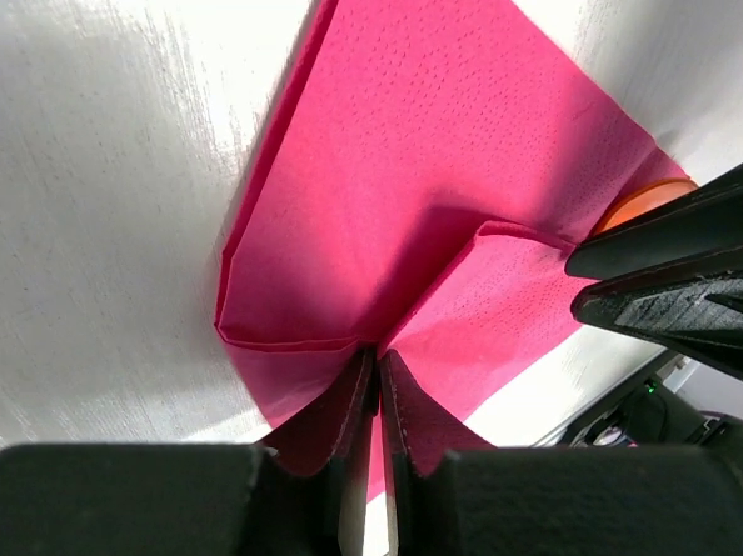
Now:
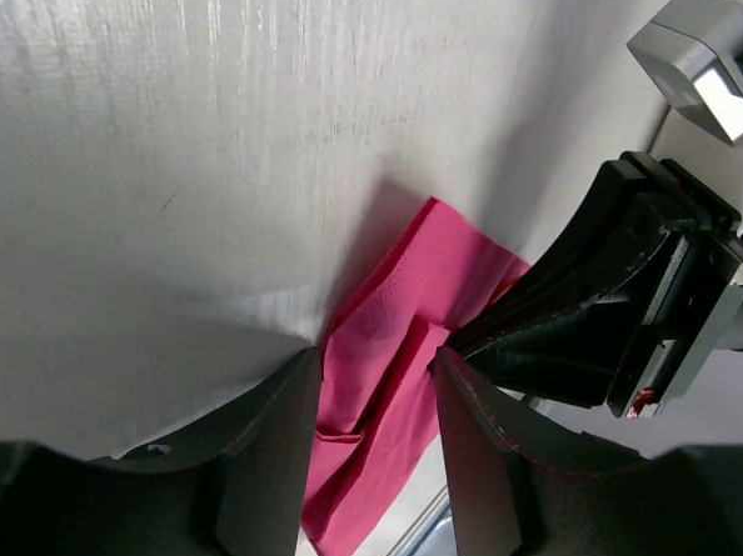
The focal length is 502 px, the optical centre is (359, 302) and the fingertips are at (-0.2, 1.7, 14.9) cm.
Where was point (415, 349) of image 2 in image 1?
[457, 256]
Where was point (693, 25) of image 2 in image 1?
out of view
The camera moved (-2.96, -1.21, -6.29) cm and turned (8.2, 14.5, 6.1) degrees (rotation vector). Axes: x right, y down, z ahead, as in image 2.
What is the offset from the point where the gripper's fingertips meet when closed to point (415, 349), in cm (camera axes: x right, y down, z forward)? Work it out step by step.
In image 1: (457, 256)
Lens distortion: small
With the camera's turn undone = (457, 256) rotated by (-8.2, -14.5, -6.1) degrees = (327, 325)
Disparity in x = 327 - 415 = -88 px
Pixels from centre = 327 - 359 = -32 px
Depth = (focal length * move right - pixels from centre * move ahead) / disparity = (502 * (-2.96) - (-32) * (-6.29)) / (-88) = (-1485.92 - 201.28) / (-88) = -1687.2 / (-88) = 19.2 cm
Right of the camera = (x - centre x) * depth / focal length = (415 - 359) * 19.2 / 502 = 2.1 cm
Down from the camera = (y - centre y) * depth / focal length = (349 - 302) * 19.2 / 502 = 1.8 cm
From the fingertips = (right, down, depth) - fingertips = (2.1, 1.8, 19.2) - (-0.2, 1.7, 14.9) = (2.3, 0.1, 4.3) cm
If I closed now, would that point be between the fingertips? no
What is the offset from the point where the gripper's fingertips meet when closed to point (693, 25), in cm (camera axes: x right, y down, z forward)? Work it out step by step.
In image 1: out of view, so can't triangulate
Depth ≈ 16.1 cm
Right of the camera ≈ 11.2 cm
Down from the camera ≈ -9.2 cm
From the fingertips = (right, down, depth) - fingertips = (11.2, -9.2, 16.1) - (-0.2, 1.7, 14.9) = (11.4, -10.9, 1.2) cm
If I closed now, would that point be between the fingertips? no
